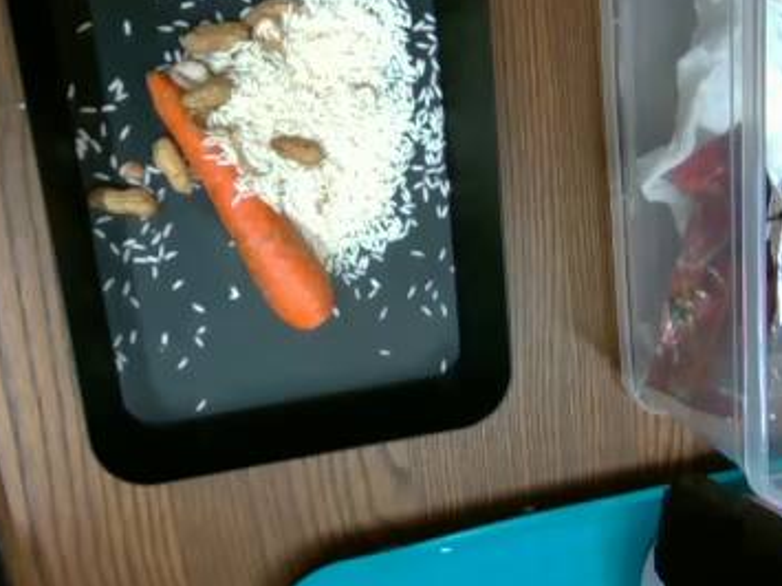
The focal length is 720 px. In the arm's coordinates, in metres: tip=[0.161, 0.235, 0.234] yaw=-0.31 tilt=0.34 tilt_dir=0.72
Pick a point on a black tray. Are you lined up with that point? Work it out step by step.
Black tray: at (283, 393)
Going straight down, the gripper lands at: (226, 238)
Offset right in the picture ~ 0.027 m
Offset up in the picture ~ -0.077 m
Picture right, in the arm's axes = (cos(yaw), sin(yaw)) = (cos(-0.31), sin(-0.31)) = (0.952, -0.305)
Picture up, in the arm's axes = (-sin(yaw), cos(yaw)) = (0.305, 0.952)
Move = offset right * picture right + offset up * picture up = 0.027 * (0.952, -0.305) + (-0.077) * (0.305, 0.952) = (0.002, -0.082) m
Target = tip + move = (0.161, 0.235) + (0.002, -0.082) = (0.163, 0.153) m
Distance to move = sqrt(0.002**2 + (-0.082)**2) = 0.082 m
Lined up (within 0.02 m)? 0.082 >= 0.02, so no
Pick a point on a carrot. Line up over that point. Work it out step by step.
Carrot: at (287, 272)
Going straight down, the gripper lands at: (226, 238)
Offset right in the picture ~ 0.026 m
Offset up in the picture ~ -0.012 m
Picture right, in the arm's axes = (cos(yaw), sin(yaw)) = (cos(-0.31), sin(-0.31)) = (0.952, -0.305)
Picture up, in the arm's axes = (-sin(yaw), cos(yaw)) = (0.305, 0.952)
Move = offset right * picture right + offset up * picture up = 0.026 * (0.952, -0.305) + (-0.012) * (0.305, 0.952) = (0.021, -0.019) m
Target = tip + move = (0.161, 0.235) + (0.021, -0.019) = (0.182, 0.216) m
Distance to move = sqrt(0.021**2 + (-0.019)**2) = 0.028 m
Lined up to begin with (within 0.02 m)? 0.028 >= 0.02, so no
